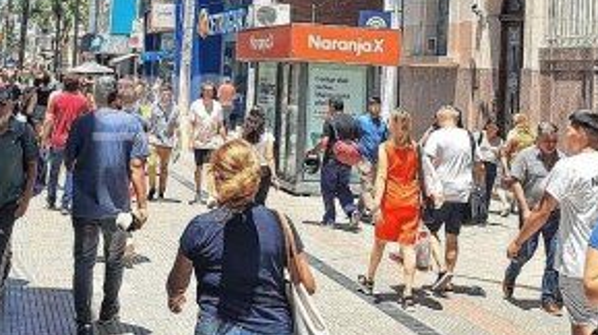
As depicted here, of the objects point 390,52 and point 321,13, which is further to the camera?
point 321,13

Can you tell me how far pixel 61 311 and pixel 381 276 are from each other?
355cm

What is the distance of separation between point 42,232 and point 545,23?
9.87 metres

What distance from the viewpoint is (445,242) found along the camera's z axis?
8202mm

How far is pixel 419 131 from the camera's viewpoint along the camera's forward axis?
19.4 metres

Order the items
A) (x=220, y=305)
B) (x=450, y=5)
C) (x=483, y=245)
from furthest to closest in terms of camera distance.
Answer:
(x=450, y=5)
(x=483, y=245)
(x=220, y=305)

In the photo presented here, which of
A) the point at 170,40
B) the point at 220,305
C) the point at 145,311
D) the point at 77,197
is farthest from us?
the point at 170,40

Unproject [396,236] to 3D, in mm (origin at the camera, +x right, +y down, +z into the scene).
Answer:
(797, 576, 7544)

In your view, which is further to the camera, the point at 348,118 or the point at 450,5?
the point at 450,5

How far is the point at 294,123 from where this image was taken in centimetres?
1531

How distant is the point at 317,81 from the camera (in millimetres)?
15208

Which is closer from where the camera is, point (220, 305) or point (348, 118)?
point (220, 305)

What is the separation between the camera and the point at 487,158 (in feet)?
44.0

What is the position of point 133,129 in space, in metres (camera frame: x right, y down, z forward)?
(-1.13, -0.26, 5.80)

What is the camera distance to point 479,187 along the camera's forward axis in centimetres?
1315

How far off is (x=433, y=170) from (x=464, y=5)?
1095 cm

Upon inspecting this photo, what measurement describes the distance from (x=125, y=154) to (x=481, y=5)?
1294cm

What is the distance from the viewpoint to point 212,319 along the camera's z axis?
3173mm

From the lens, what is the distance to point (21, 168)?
572 centimetres

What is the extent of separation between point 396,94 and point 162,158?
8.36m

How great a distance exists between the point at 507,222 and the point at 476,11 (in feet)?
17.2

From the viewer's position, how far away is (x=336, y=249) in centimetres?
1038

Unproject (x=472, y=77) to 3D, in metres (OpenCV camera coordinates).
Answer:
(3.33, -1.77, 17.42)
